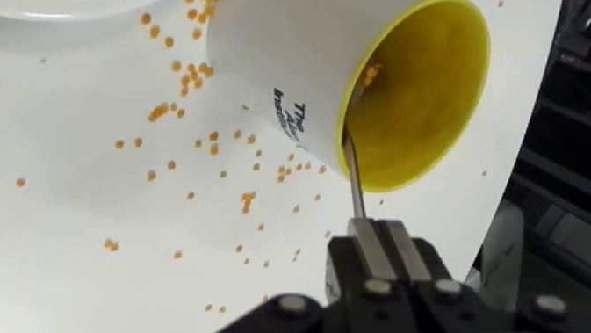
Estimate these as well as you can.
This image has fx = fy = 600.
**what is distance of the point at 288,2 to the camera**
Around 24.1 cm

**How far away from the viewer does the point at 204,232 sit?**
Around 33.2 cm

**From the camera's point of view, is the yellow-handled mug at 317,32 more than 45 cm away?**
No

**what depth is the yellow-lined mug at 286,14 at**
Around 24.0 cm

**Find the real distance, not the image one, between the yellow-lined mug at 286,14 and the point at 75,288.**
Around 16.9 cm

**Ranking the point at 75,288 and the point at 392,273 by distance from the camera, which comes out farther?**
The point at 75,288

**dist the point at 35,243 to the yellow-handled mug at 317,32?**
Around 15.7 cm

